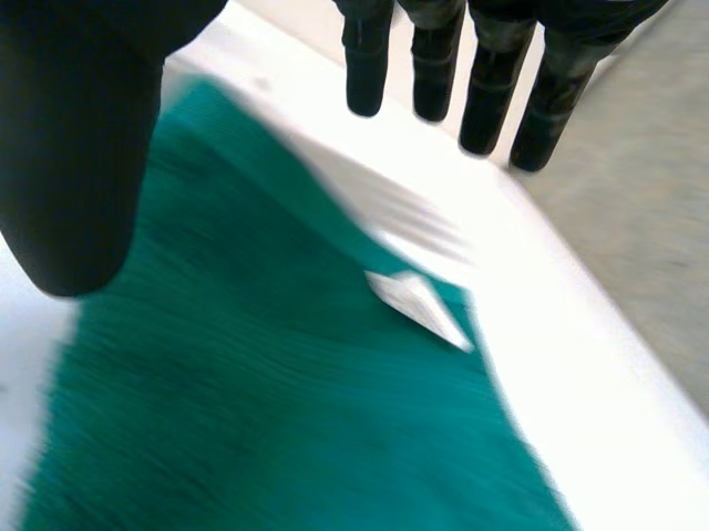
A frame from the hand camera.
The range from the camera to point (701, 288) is 56.4 centimetres.
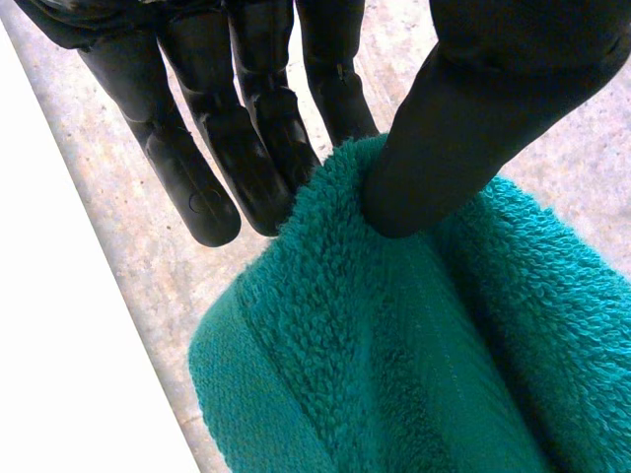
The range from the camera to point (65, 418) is 58.7 centimetres.
